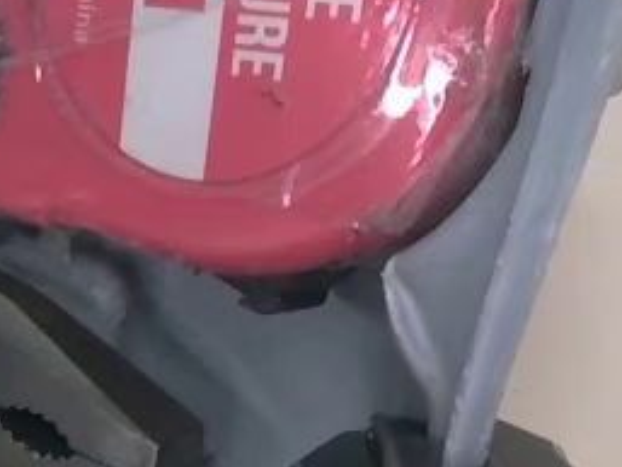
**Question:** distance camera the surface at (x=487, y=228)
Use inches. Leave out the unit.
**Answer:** 3.4

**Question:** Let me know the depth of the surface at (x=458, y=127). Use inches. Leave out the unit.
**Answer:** 3.3

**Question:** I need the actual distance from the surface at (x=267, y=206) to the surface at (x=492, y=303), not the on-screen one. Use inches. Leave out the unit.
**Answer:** 0.9

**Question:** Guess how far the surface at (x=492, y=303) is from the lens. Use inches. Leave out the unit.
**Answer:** 3.2

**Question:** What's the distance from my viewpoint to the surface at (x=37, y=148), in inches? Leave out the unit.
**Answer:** 3.8

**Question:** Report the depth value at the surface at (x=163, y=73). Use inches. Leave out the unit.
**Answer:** 3.6

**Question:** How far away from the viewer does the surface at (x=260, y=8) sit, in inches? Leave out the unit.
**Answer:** 3.5

